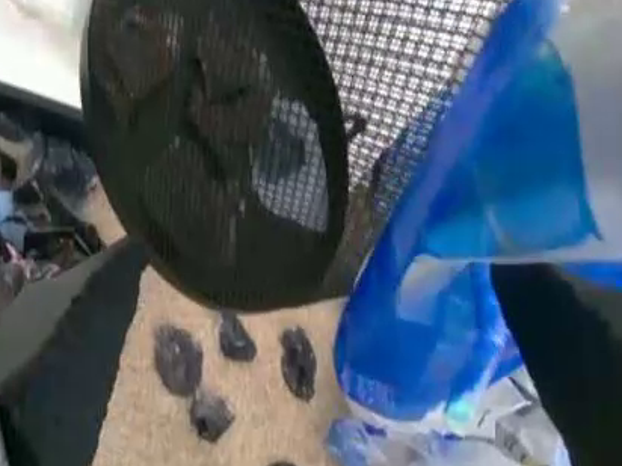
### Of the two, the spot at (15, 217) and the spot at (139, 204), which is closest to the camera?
The spot at (139, 204).

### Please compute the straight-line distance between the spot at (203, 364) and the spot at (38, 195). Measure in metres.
0.213 meters.

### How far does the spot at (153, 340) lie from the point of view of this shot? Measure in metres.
0.493 meters.

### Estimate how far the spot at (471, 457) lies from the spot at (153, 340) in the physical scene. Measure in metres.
0.394 meters.

